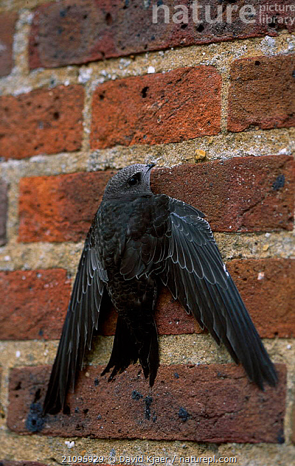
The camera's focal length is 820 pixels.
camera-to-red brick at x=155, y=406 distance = 63.3 cm.
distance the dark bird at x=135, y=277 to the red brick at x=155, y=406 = 10.0 cm.
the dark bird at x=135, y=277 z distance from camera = 64.1 cm.
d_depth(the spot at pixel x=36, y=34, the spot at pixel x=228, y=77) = 10.0 cm.
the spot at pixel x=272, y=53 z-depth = 64.1 cm.
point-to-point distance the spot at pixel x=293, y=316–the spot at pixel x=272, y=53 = 20.5 cm.
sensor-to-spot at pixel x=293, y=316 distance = 60.3 cm.
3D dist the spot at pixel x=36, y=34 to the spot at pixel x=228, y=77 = 20.2 cm.
